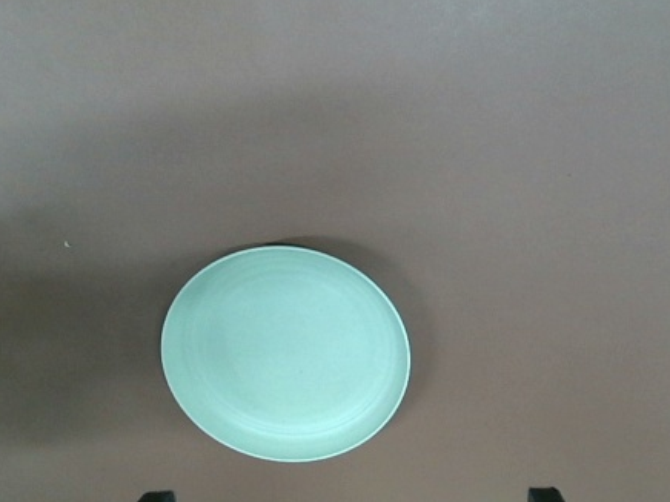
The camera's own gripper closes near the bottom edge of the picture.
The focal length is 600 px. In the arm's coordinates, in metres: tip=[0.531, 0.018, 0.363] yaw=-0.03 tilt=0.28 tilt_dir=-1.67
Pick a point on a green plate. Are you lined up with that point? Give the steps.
Green plate: pixel (286, 355)
Going straight down, the gripper lands at: (381, 187)
Error right in the picture ≈ -0.092 m
Error up in the picture ≈ -0.156 m
Picture right, in the arm's axes = (cos(yaw), sin(yaw)) = (cos(-0.03), sin(-0.03)) = (1.000, -0.030)
Picture up, in the arm's axes = (-sin(yaw), cos(yaw)) = (0.030, 1.000)
Move = error right × picture right + error up × picture up = -0.092 × (1.000, -0.030) + (-0.156) × (0.030, 1.000) = (-0.097, -0.153) m
New position = tip + move = (0.531, 0.018) + (-0.097, -0.153) = (0.434, -0.135) m
Length of the move = √((-0.097)² + (-0.153)²) = 0.181 m
Lined up (within 0.02 m)? 0.181 ≥ 0.02, so no
